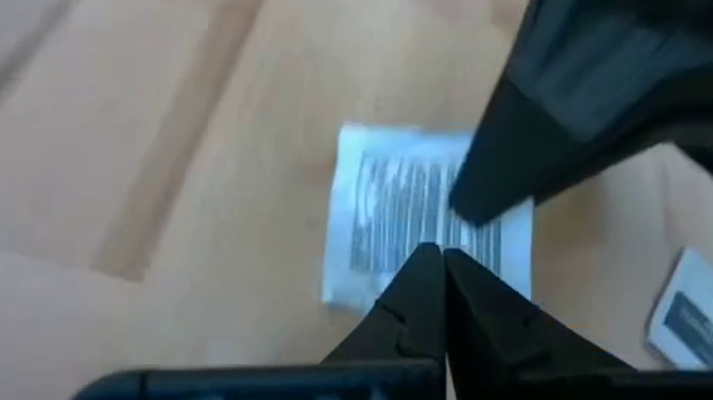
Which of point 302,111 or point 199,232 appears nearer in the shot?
point 199,232

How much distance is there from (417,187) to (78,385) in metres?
0.097

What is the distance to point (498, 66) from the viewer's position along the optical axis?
0.629 ft

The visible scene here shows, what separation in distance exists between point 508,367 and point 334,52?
126 millimetres

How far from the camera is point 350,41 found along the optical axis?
0.166 metres

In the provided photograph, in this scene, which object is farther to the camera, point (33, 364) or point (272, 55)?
point (272, 55)

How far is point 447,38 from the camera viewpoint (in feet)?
0.613

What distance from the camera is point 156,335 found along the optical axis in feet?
0.357

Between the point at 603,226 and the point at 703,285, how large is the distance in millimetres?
52

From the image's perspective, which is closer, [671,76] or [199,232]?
[671,76]

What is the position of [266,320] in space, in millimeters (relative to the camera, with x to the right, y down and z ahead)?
(-21, 28, 118)

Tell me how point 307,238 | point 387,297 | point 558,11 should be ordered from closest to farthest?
point 387,297 < point 558,11 < point 307,238

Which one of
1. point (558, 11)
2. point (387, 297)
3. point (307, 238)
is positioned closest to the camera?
point (387, 297)

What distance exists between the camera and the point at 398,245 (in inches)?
5.49

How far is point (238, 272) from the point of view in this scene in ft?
0.395

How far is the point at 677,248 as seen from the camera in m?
0.188

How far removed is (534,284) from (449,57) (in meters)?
0.090

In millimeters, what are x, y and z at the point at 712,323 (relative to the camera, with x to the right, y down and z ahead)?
(136, 48, 174)

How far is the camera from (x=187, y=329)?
111 millimetres

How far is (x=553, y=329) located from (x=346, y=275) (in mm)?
70

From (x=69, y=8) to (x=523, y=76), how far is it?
0.392 ft

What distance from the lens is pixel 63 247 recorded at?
0.109 meters

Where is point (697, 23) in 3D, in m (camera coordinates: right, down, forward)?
(0.068, -0.035, 0.088)
